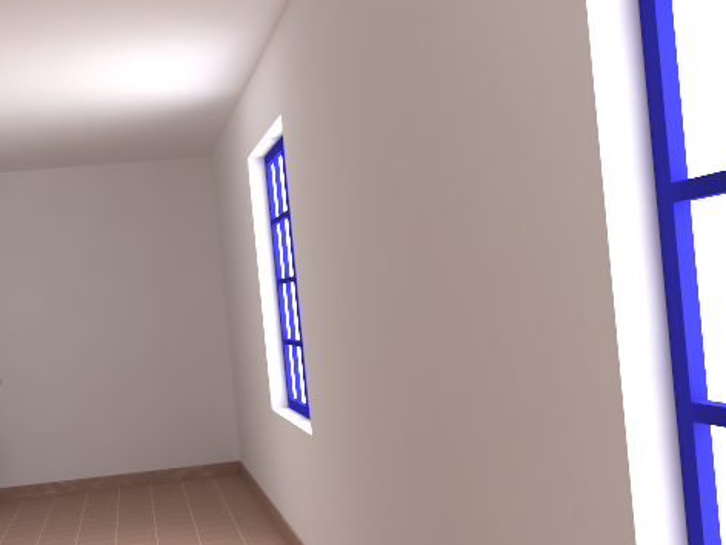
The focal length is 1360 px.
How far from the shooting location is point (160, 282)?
34.9 ft

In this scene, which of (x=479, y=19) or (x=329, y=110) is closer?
(x=479, y=19)

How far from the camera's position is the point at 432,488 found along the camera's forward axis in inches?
142

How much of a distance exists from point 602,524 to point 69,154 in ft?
26.1

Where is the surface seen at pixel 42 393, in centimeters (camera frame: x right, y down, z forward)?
(-247, 93, 1045)

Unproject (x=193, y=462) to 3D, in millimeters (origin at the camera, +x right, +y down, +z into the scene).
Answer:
(-1330, 1487, 10619)

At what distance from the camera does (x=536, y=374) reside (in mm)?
2583

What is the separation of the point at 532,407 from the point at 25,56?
405cm

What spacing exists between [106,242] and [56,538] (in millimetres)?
2915

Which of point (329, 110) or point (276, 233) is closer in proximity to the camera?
point (329, 110)

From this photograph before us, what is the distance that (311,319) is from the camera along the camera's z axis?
570 cm

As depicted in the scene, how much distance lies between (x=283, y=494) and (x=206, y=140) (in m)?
3.14

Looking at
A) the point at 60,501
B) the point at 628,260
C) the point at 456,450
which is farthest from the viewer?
the point at 60,501

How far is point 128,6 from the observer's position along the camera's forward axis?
17.3 ft

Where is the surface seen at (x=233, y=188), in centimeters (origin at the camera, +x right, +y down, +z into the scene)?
(-85, -55, 894)

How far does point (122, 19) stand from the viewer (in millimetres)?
5481

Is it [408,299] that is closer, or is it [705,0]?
[705,0]

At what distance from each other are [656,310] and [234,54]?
15.1ft

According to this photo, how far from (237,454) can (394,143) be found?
23.9 ft

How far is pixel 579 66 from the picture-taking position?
7.22 ft

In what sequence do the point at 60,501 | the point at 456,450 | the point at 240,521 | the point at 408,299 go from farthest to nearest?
the point at 60,501 > the point at 240,521 > the point at 408,299 > the point at 456,450

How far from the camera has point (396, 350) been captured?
3931 millimetres

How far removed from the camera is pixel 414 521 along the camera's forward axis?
389 cm
